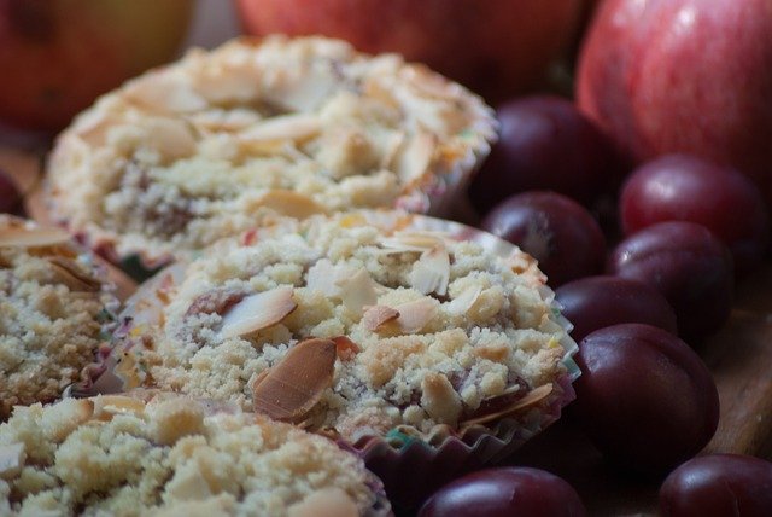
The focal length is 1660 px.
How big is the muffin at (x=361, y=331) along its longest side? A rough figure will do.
7 cm
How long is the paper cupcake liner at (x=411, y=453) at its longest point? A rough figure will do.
7 cm
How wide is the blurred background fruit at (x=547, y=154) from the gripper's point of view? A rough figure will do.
3 cm
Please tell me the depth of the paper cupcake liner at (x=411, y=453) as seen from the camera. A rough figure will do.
24 cm
